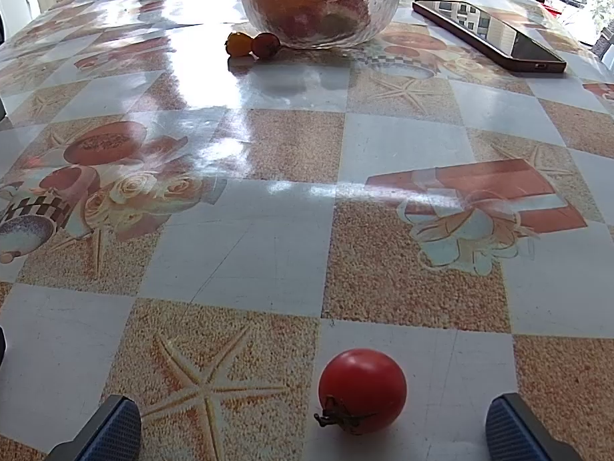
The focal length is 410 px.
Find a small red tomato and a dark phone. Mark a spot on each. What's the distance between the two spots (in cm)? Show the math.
Small red tomato: pixel (360, 387), depth ≈ 9.8 cm
Dark phone: pixel (497, 40), depth ≈ 27.5 cm
Difference across the image ≈ 27.2 cm
Depth difference = 27.5 − 9.8 = 17.7 cm
Distance = √(difference across the image² + depth difference²) = √(27.2² + 17.7²) = 32.5 cm
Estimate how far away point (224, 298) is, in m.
0.137
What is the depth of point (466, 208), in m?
0.162
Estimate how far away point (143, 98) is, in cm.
22.6
